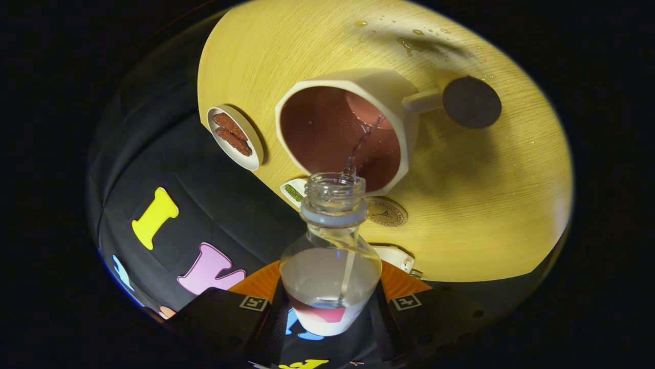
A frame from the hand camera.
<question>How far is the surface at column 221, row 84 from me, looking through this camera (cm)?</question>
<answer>21 cm.</answer>
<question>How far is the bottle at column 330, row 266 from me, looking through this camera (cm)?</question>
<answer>8 cm.</answer>
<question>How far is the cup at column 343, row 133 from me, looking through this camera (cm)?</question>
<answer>14 cm.</answer>
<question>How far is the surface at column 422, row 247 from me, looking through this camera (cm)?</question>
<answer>35 cm.</answer>
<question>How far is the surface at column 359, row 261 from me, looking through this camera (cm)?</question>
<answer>9 cm.</answer>
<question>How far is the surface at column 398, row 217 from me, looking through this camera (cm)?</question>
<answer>29 cm.</answer>
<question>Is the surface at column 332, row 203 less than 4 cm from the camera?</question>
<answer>No.</answer>
